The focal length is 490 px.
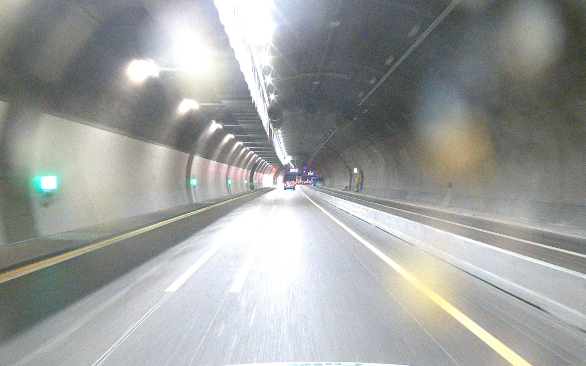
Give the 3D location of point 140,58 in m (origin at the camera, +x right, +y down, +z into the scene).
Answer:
(-4.87, -3.59, 15.25)

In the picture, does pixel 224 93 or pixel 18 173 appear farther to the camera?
pixel 224 93

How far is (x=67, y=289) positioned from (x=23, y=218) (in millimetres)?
5736

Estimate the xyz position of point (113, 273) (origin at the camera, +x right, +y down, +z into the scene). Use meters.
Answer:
(-3.04, 1.48, 8.15)

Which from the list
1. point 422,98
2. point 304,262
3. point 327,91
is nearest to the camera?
point 304,262

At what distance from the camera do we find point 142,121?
1957 cm

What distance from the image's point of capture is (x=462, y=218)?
73.0 feet

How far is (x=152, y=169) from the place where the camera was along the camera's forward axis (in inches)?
903

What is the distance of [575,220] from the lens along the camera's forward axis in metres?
17.7

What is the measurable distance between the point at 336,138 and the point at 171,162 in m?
42.1

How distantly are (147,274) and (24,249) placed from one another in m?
3.75

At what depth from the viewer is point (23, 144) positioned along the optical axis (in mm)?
11654

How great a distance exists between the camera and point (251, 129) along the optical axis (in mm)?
36105

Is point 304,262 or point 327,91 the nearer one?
point 304,262

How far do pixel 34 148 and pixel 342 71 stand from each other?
21406mm

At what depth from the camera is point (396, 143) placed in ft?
140

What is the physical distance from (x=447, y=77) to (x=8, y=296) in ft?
69.5

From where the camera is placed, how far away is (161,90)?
19.1 m

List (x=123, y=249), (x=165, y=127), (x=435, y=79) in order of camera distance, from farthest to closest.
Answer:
(x=435, y=79) > (x=165, y=127) > (x=123, y=249)

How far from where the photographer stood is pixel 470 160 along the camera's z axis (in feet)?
92.2

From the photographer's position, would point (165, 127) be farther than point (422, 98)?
No

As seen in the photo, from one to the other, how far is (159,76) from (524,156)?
15723mm

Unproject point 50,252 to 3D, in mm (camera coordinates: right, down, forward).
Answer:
(-4956, 1395, 9862)
